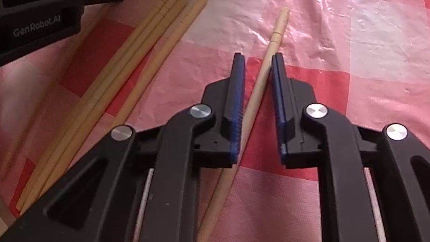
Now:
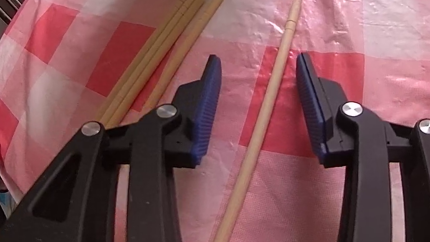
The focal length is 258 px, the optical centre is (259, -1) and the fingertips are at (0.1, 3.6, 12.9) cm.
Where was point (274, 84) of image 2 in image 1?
[256, 97]
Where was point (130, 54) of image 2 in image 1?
[106, 54]
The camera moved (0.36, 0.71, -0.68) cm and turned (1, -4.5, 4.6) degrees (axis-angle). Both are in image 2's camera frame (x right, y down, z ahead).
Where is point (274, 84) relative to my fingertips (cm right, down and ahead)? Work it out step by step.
In image 1: (256, 97)
Lens distortion: too large to triangulate
Depth by eye ≈ 12.3 cm
Right of the camera = (x - centre x) * depth / focal length = (274 - 259) * 12.3 / 258 = 0.7 cm
Down from the camera = (y - centre y) * depth / focal length = (84 - (-1)) * 12.3 / 258 = 4.1 cm
From the fingertips = (right, down, depth) - fingertips = (0.7, 4.1, 12.3) - (0.1, 3.6, 12.9) = (0.6, 0.5, -0.6) cm
Between the fingers? yes
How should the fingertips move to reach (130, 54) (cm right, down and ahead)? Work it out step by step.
In image 1: (106, 54)
Lens distortion: too large to triangulate
Depth by eye ≈ 14.8 cm
Right of the camera ≈ -8.3 cm
Down from the camera ≈ 3.5 cm
From the fingertips = (right, down, depth) - fingertips = (-8.3, 3.5, 14.8) - (0.1, 3.6, 12.9) = (-8.4, -0.1, 1.9) cm
Between the fingers? no
